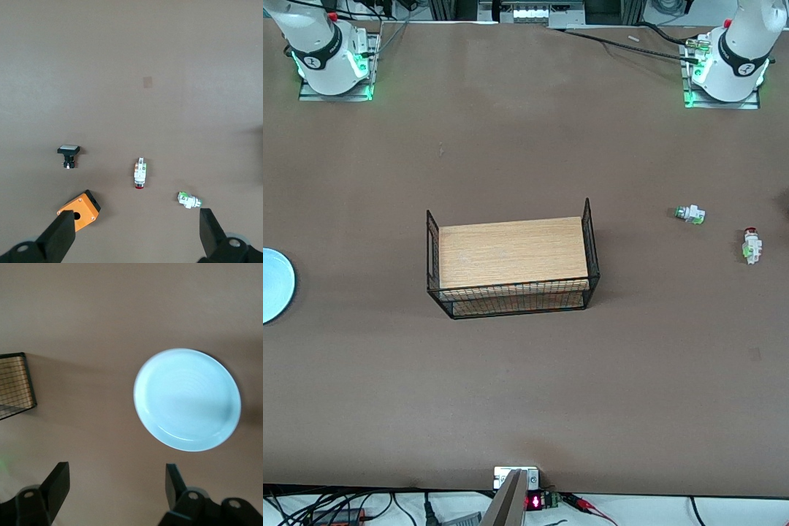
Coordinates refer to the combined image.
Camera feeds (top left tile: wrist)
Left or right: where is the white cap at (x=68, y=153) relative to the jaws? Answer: left
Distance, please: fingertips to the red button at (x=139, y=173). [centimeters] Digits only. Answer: 40.2
